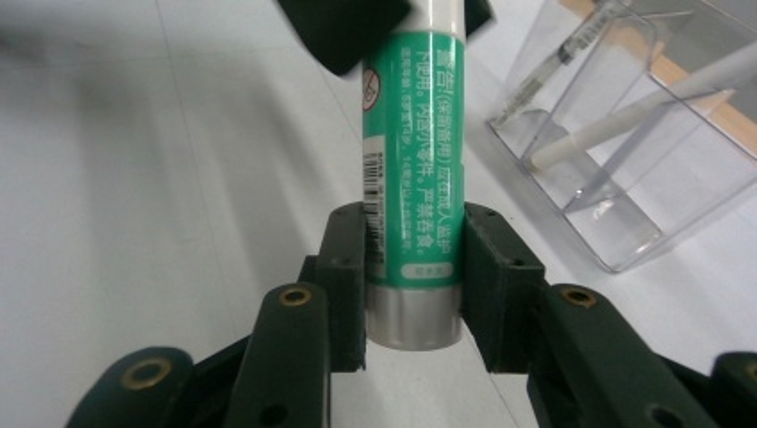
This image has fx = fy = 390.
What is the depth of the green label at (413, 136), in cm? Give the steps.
True size ≈ 4.9 cm
Edge pixels: (413, 34), (413, 286)
Size in the image = 286 - 34 = 252 px
Distance = focal length × true size / size in the image = 390 × 4.9 / 252 = 7.6 cm
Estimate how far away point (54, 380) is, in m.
0.135
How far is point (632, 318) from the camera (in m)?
0.193
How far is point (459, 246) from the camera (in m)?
0.082
